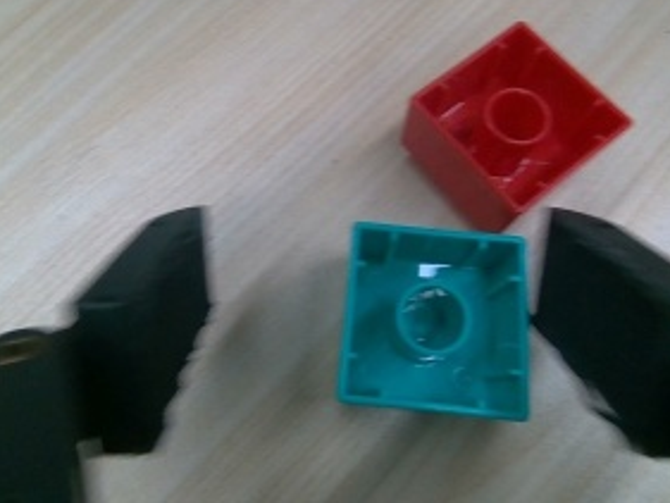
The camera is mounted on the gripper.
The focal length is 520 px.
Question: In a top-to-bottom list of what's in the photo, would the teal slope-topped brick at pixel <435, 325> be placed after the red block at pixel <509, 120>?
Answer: yes

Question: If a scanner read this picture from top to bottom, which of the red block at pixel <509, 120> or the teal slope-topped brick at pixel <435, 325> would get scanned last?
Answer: the teal slope-topped brick

